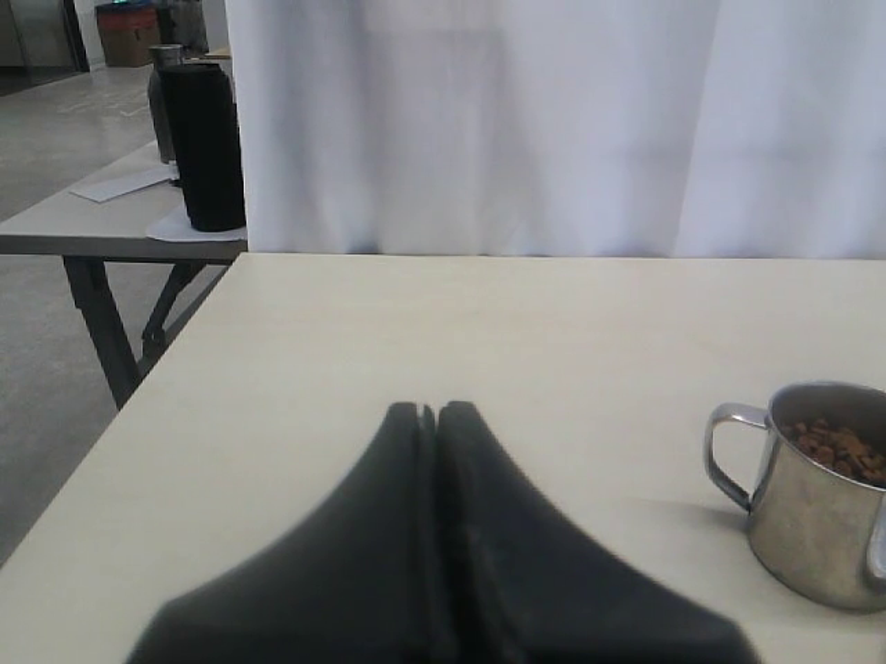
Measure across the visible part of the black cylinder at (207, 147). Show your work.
Physical span ≈ 16.5 cm
Edges: (191, 64), (224, 229)
Apparent span = √((224 − 191)² + (229 − 64)²) = 168 px
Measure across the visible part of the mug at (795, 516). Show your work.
Physical span ≈ 10.1 cm
Edges: (795, 385), (795, 589)
Apparent span = 589 − 385 = 204 px
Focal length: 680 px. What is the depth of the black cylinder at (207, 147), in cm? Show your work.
Depth = focal length × physical span / apparent span = 680 × 16.5 / 168 = 66.8 cm
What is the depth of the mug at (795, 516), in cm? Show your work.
Depth = focal length × physical span / apparent span = 680 × 10.1 / 204 = 33.7 cm
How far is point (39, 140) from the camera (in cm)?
267.9
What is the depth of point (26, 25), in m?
3.540
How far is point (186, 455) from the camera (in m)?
0.427
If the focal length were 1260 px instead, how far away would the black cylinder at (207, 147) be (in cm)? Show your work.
Depth = focal length × physical span / apparent span = 1260 × 16.5 / 168 = 123.8 cm
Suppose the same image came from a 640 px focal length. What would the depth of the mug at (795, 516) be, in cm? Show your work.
Depth = focal length × physical span / apparent span = 640 × 10.1 / 204 = 31.7 cm
